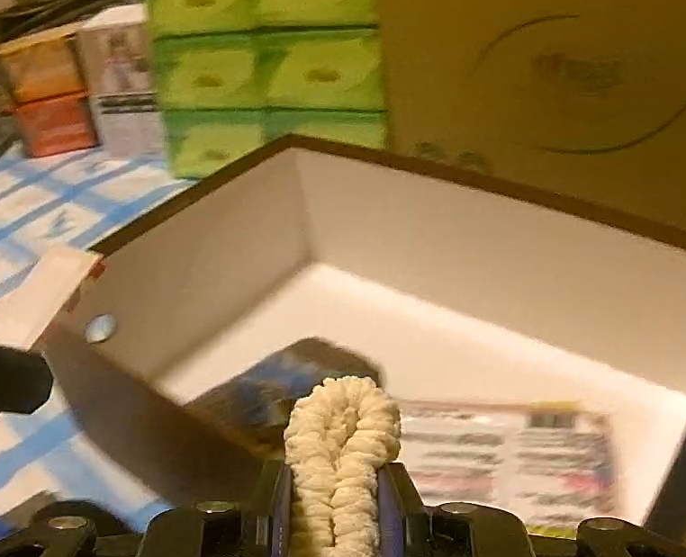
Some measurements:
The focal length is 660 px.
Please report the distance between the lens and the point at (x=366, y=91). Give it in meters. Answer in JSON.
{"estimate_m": 0.629}
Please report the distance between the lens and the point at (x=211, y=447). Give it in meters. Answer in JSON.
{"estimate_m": 0.272}
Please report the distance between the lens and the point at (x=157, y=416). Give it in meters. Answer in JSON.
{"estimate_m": 0.297}
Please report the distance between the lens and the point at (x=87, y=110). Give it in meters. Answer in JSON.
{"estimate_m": 0.852}
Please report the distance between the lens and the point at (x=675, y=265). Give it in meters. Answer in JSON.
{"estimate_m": 0.354}
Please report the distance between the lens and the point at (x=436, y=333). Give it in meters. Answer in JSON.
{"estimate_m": 0.477}
